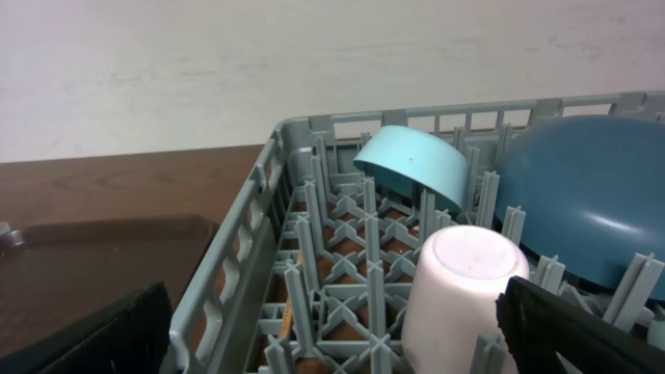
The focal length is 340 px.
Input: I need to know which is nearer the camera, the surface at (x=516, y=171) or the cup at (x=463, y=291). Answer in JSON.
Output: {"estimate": "cup at (x=463, y=291)"}
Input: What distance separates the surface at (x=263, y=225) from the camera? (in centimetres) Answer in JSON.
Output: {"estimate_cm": 32}
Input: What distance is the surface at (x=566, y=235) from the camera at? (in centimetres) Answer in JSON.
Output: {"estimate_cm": 25}
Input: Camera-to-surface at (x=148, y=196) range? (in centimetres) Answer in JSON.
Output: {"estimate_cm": 51}
